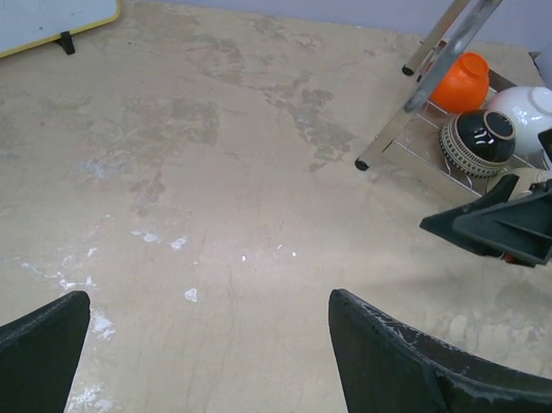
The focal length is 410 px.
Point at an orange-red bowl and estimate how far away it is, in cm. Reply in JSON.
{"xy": [463, 82], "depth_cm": 63.1}
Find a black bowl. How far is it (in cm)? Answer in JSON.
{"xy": [478, 142], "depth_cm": 58.3}
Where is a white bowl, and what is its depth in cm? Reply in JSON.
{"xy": [526, 109], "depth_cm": 62.1}
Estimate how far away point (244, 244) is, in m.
0.542
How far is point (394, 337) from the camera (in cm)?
9.4
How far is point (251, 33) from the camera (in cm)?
70.9
